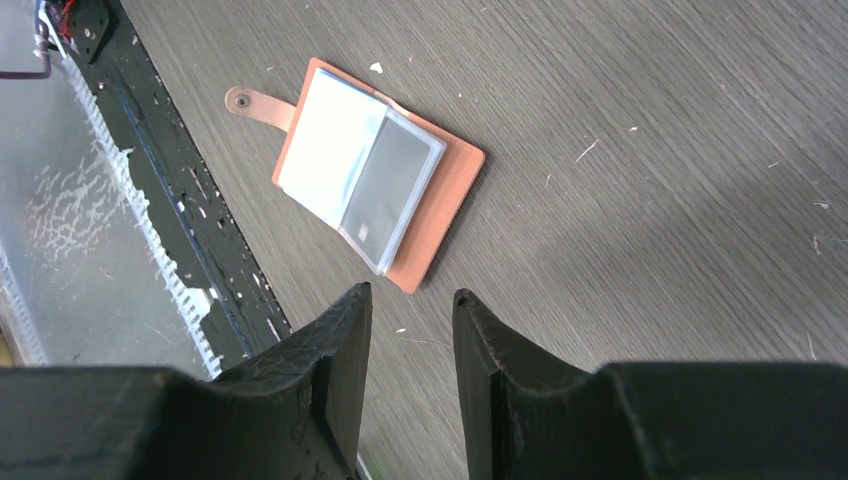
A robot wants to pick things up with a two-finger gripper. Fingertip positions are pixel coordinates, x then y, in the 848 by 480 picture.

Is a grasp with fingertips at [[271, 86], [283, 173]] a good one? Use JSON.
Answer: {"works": false, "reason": "slips"}

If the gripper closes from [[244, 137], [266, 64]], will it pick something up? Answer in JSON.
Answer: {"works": true}

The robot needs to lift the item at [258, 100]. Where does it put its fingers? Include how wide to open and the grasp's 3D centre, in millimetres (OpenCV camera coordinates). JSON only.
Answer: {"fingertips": [[259, 133], [272, 81]], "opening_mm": 42, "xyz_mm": [-121, -109, 341]}

